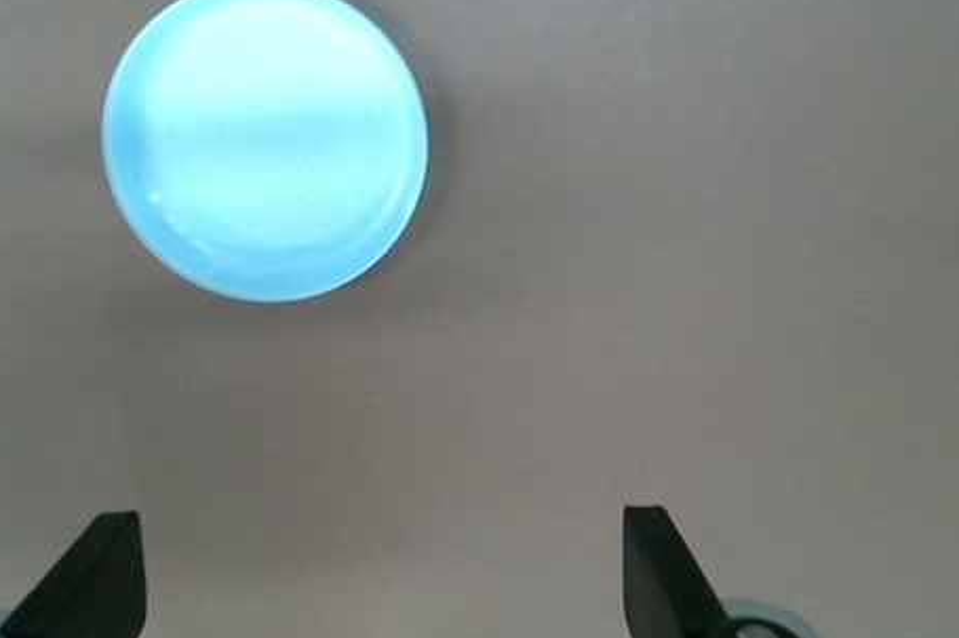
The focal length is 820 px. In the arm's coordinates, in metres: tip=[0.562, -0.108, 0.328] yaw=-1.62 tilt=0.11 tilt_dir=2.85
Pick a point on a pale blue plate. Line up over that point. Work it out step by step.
Pale blue plate: pixel (264, 135)
Spot straight below the gripper: (428, 200)
Error right in the image ≈ -0.097 m
Error up in the image ≈ 0.040 m
Image right, in the arm's axes = (cos(yaw), sin(yaw)) = (cos(-1.62), sin(-1.62)) = (-0.049, -0.999)
Image up, in the arm's axes = (-sin(yaw), cos(yaw)) = (0.999, -0.049)
Move = error right × image right + error up × image up = -0.097 × (-0.049, -0.999) + 0.040 × (0.999, -0.049) = (0.045, 0.095) m
Goal = tip + move = (0.562, -0.108) + (0.045, 0.095) = (0.607, -0.013) m
Length of the move = √(0.045² + 0.095²) = 0.105 m
Lined up before the move (within 0.02 m)? 0.105 ≥ 0.02, so no
